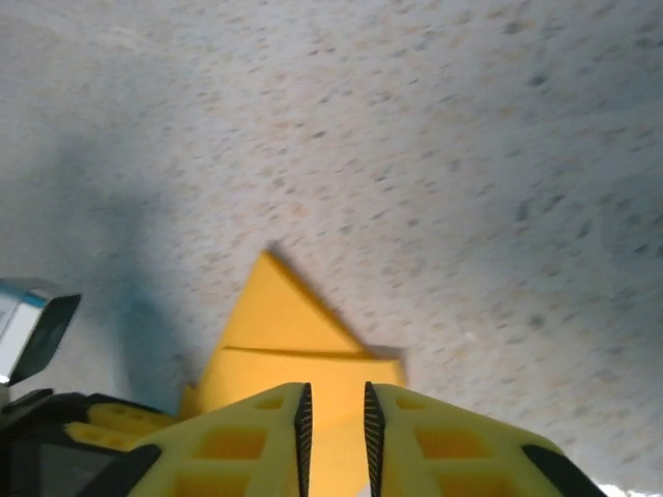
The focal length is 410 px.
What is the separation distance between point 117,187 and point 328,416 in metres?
0.201

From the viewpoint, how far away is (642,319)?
10.1 cm

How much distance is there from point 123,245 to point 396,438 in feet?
0.814

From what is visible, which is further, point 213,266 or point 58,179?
point 58,179

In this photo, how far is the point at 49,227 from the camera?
340 millimetres

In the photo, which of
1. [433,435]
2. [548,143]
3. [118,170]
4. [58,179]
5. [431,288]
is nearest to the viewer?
[433,435]

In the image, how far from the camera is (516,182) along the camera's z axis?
0.117 metres

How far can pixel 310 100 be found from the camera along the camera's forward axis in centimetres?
16.1

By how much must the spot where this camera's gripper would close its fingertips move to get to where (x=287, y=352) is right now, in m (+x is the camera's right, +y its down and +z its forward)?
(-0.021, 0.008, 0.082)

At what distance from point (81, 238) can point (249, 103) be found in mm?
201

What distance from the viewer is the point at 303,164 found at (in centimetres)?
16.5

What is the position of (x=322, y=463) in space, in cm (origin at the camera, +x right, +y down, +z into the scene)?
(-0.4, 8.8, 16.9)

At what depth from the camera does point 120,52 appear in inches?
9.78

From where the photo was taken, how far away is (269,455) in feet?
0.199

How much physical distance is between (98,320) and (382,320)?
0.239 meters

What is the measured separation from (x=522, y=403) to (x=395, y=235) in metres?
0.065

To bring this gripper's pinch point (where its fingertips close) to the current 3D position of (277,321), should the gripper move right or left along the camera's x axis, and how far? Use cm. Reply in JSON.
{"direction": "left", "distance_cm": 2.6}

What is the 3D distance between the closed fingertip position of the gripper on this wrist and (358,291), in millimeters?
64

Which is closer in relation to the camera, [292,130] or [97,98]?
[292,130]

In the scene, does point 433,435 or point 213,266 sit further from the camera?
point 213,266

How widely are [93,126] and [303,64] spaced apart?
193 millimetres

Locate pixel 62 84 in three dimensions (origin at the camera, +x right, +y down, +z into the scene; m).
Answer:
(-0.205, -0.128, 0.304)

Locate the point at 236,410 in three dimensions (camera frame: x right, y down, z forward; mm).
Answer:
(-18, 29, 75)

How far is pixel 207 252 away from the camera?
20.8cm

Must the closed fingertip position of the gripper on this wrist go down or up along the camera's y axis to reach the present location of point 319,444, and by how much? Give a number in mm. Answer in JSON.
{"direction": "down", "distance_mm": 46}

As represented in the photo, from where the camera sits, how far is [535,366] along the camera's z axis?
0.117 m

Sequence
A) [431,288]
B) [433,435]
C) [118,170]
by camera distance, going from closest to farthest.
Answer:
[433,435], [431,288], [118,170]
